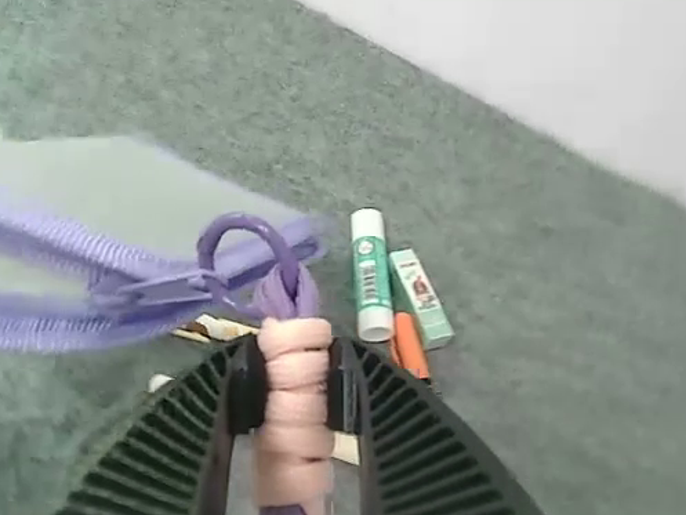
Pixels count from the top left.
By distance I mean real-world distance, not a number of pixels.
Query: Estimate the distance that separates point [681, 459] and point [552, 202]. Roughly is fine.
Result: approximately 18 centimeters
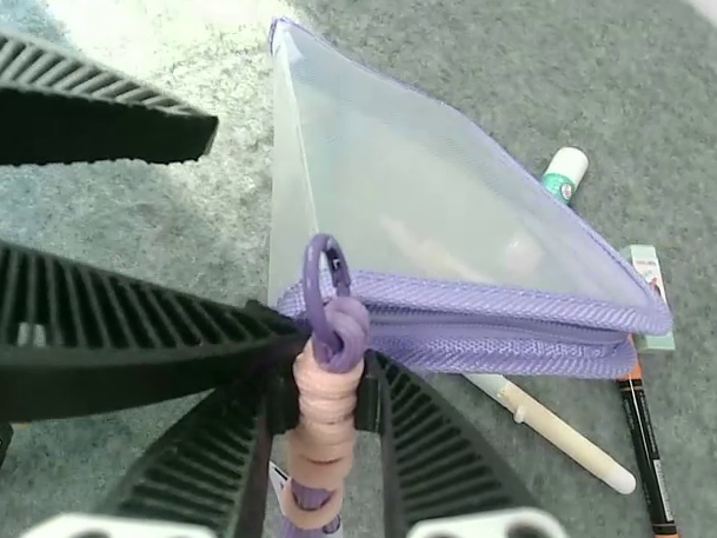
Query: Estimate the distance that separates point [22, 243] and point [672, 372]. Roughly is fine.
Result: approximately 34 centimeters
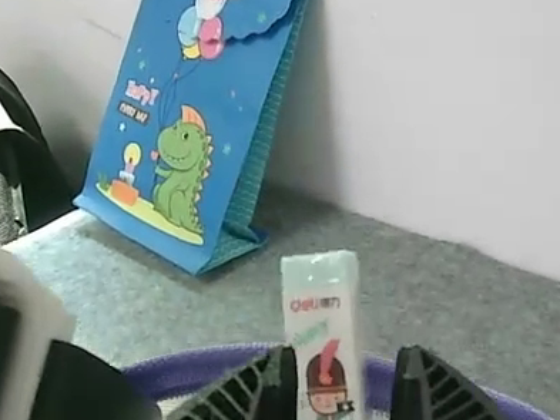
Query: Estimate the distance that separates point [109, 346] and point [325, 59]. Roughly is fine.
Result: approximately 29 centimeters
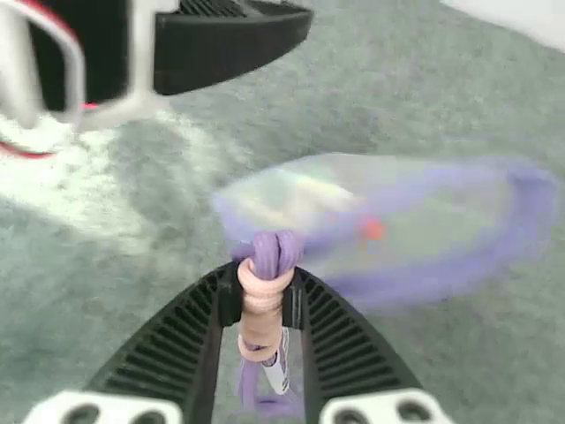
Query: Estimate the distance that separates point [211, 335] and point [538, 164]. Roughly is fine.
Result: approximately 38 centimeters
